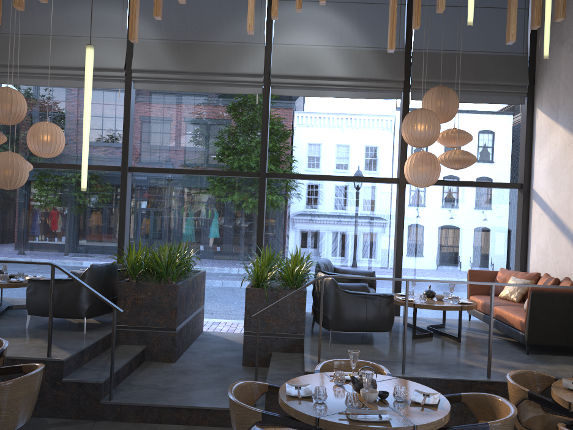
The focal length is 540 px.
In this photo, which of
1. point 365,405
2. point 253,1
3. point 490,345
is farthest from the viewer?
point 253,1

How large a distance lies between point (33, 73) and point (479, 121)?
69.4 feet

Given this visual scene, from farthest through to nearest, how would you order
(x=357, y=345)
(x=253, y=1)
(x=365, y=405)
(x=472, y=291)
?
(x=472, y=291) > (x=357, y=345) > (x=253, y=1) > (x=365, y=405)

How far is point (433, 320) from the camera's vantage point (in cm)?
773

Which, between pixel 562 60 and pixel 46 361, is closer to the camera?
pixel 46 361

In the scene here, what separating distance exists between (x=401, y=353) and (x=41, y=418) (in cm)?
351

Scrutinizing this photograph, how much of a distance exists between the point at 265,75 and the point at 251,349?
407 cm

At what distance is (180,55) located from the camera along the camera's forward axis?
8108mm

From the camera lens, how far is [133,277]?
20.0 ft

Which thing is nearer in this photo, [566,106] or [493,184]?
[566,106]

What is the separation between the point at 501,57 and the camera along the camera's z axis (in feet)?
26.2

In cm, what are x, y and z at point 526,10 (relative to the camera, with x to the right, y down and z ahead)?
(354, -302, 802)

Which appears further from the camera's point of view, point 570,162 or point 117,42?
point 117,42

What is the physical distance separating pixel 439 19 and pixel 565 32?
5.74ft

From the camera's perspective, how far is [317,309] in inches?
243

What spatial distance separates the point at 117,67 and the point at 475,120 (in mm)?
20419

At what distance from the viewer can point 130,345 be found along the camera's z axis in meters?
6.24

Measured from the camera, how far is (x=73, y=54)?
320 inches

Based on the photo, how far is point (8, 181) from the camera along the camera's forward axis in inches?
262

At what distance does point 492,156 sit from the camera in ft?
82.1

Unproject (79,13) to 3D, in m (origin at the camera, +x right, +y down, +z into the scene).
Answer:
(-3.10, -3.01, 8.18)

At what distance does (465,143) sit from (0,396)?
5838mm

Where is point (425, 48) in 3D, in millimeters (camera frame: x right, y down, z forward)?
(2046, -2451, 8029)
